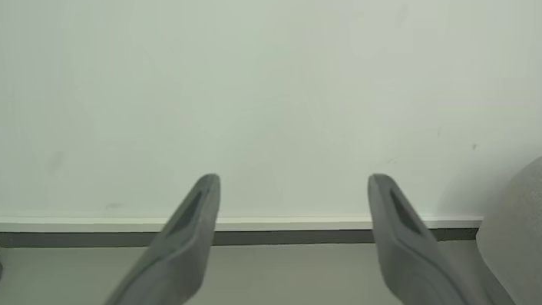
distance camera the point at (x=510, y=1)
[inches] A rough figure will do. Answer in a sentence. The depth is 23 in.
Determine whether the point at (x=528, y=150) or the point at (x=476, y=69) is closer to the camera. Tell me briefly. The point at (x=476, y=69).
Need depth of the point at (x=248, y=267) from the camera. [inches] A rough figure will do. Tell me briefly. About 28 in.
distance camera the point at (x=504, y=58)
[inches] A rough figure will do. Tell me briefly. 24 in from the camera.
